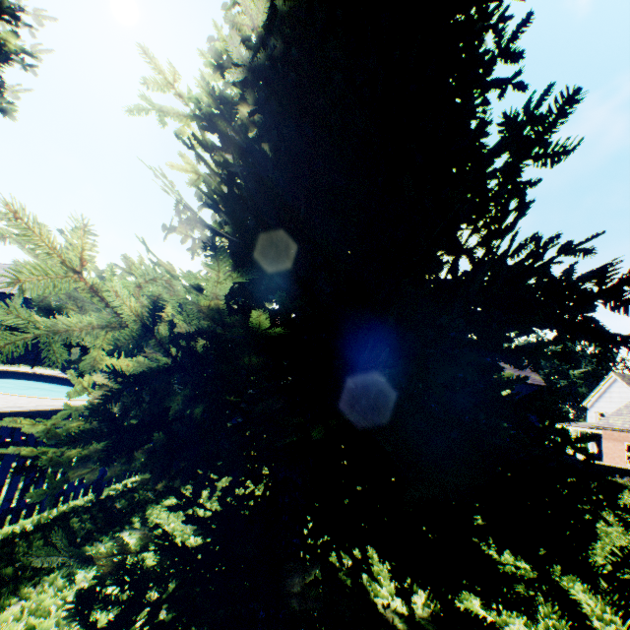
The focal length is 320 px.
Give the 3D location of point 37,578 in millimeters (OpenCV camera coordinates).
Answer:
(-2764, 2627, 3143)

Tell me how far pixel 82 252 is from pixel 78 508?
5.05 metres

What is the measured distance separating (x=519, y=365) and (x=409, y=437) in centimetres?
90

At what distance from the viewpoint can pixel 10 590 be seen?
2.96m

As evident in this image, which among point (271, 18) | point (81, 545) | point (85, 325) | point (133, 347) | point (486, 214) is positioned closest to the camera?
point (133, 347)

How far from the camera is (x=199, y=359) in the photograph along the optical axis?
5.84ft

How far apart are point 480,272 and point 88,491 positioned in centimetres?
638

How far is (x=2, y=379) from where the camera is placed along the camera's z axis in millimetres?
23250

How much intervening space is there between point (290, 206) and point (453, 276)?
1492mm

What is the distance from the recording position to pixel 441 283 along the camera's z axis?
2074 millimetres

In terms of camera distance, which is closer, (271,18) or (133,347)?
(133,347)

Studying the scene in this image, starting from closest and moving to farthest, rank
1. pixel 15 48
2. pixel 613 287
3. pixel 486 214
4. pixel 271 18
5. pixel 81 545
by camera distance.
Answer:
1. pixel 486 214
2. pixel 613 287
3. pixel 271 18
4. pixel 81 545
5. pixel 15 48

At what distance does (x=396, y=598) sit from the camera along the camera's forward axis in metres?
3.91

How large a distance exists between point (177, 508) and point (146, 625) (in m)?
0.61

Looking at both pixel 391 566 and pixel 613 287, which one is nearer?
pixel 613 287

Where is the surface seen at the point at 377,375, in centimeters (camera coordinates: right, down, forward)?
(33, 32, 165)

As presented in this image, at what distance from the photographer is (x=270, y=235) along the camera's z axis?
9.95ft

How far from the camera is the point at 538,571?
1.71 m

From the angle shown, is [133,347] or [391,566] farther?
[391,566]

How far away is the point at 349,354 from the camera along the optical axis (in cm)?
267

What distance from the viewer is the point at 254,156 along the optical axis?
292 cm

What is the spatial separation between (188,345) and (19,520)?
4.47m

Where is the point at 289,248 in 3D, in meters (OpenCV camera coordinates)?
(-0.24, -0.63, 2.98)
